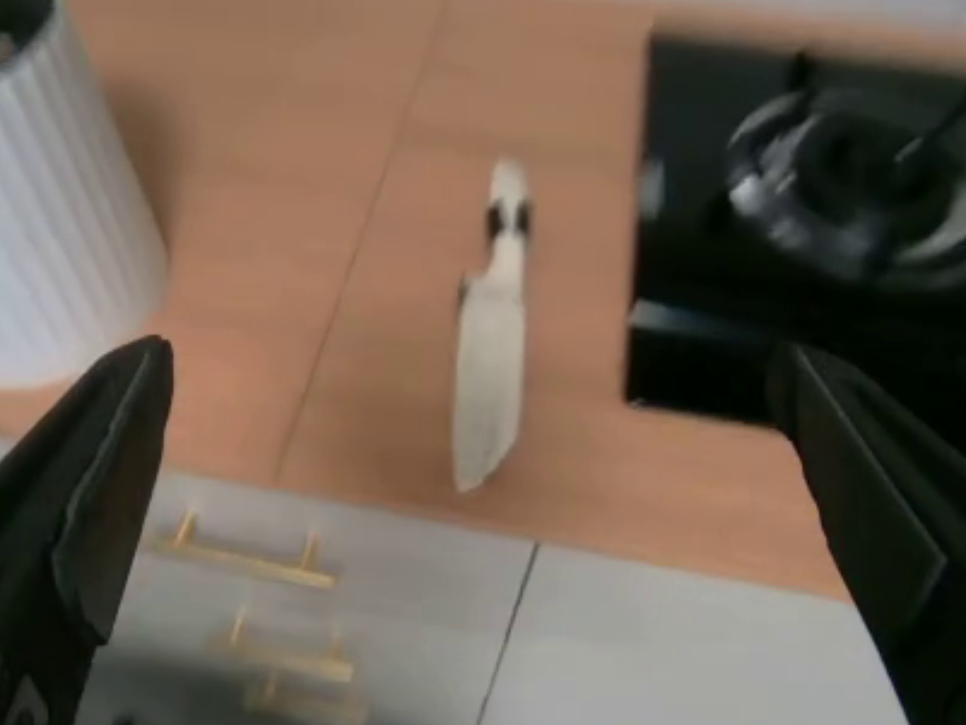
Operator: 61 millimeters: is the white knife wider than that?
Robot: No
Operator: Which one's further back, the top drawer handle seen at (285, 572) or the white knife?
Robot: The top drawer handle
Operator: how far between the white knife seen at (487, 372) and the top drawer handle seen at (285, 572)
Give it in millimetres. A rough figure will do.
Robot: 216 millimeters
